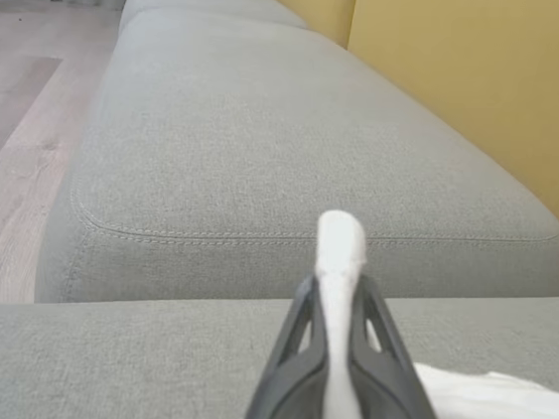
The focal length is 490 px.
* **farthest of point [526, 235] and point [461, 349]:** point [526, 235]
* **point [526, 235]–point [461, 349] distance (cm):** 29.8
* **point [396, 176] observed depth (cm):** 52.3
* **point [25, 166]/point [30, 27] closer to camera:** point [25, 166]
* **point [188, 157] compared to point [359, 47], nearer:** point [188, 157]
